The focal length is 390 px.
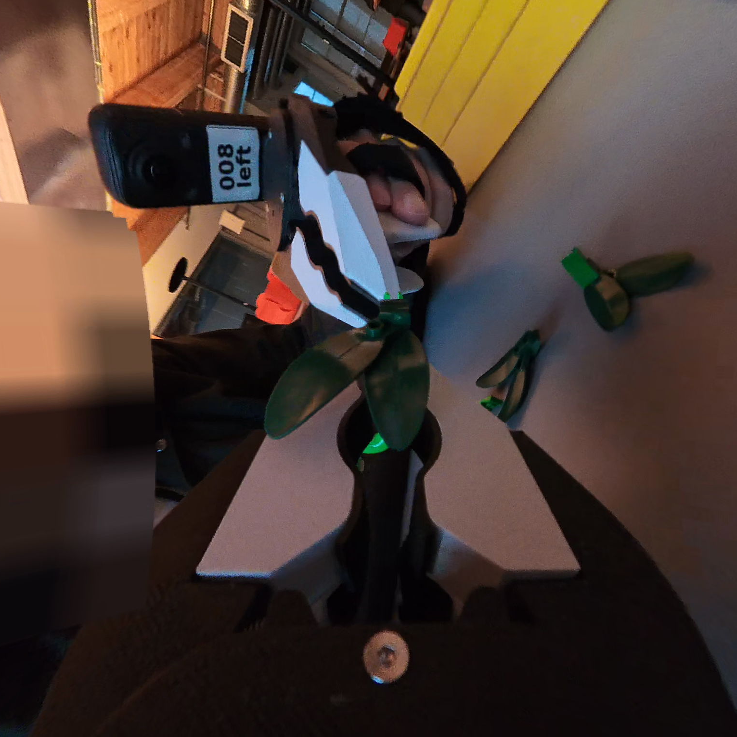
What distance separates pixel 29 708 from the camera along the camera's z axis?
0.860ft

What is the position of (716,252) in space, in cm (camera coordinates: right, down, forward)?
(12.2, -4.1, 13.0)

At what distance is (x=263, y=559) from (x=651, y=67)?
0.956 ft

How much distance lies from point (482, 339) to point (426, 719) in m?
0.233

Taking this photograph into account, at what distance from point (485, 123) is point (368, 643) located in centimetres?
40.6

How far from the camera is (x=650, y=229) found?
0.161m

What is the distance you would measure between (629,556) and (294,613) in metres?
0.056

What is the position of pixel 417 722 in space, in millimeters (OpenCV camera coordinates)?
(6, 41, 42)

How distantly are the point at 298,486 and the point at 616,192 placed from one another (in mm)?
211

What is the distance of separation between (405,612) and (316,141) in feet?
0.779

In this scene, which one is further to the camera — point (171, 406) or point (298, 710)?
point (171, 406)

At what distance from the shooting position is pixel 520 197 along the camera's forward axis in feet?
0.952

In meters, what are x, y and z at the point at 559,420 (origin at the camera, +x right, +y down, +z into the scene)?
(0.085, 0.023, 0.165)

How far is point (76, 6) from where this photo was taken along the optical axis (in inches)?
117.70

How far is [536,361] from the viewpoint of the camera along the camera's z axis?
0.195 m

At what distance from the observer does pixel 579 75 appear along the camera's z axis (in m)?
0.279

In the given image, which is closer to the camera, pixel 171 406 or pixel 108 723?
pixel 108 723

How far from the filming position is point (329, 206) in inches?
6.25

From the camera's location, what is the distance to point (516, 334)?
0.728ft

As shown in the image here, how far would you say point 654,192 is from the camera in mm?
168
